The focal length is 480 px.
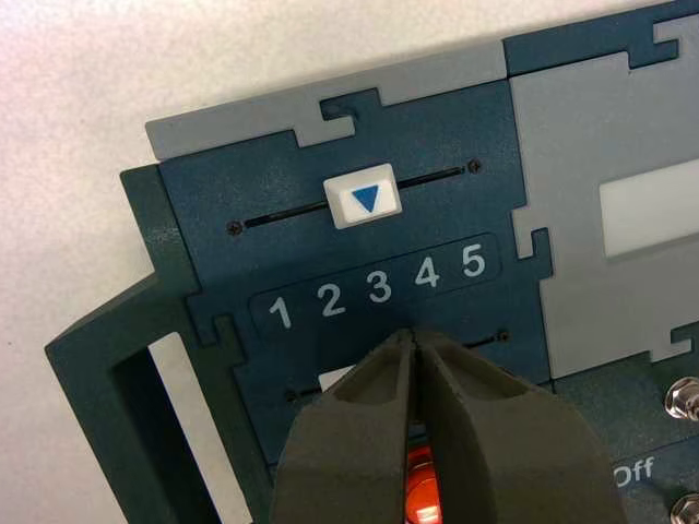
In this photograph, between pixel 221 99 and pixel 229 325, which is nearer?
pixel 229 325

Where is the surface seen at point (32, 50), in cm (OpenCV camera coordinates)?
(-12.5, -8.4, 19.4)

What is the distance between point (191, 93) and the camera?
8.00 inches

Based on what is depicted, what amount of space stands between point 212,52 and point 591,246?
0.544ft

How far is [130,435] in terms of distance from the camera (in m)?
0.146

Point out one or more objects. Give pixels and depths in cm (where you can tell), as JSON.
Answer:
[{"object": "top slider", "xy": [364, 199], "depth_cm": 11.9}, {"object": "bottom slider", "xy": [330, 380]}]

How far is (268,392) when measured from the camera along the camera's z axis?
0.480 feet

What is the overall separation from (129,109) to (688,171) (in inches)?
8.29

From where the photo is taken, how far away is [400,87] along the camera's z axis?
12.8 cm

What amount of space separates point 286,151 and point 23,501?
0.779ft

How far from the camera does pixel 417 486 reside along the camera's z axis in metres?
0.151

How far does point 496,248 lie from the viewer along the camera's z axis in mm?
142

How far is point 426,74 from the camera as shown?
5.03 inches

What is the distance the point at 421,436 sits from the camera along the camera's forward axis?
0.511 ft

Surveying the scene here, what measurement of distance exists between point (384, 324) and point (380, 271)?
0.056 feet

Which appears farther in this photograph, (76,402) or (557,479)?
(76,402)

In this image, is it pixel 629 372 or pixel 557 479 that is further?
pixel 629 372

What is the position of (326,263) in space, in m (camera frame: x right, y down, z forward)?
(-0.007, 0.001, 0.138)
